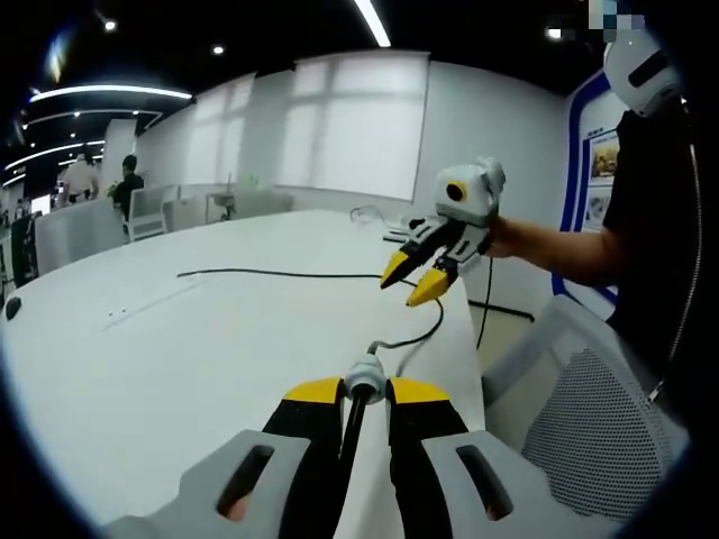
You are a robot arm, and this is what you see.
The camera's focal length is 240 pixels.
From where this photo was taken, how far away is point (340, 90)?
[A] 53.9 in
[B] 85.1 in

B

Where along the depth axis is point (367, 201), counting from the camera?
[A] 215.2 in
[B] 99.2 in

B

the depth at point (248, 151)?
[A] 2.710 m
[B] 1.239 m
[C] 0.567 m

A

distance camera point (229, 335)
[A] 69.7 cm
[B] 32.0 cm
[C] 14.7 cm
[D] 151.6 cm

B

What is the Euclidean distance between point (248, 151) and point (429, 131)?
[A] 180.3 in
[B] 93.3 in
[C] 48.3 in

B

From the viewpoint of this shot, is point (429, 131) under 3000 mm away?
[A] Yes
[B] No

A

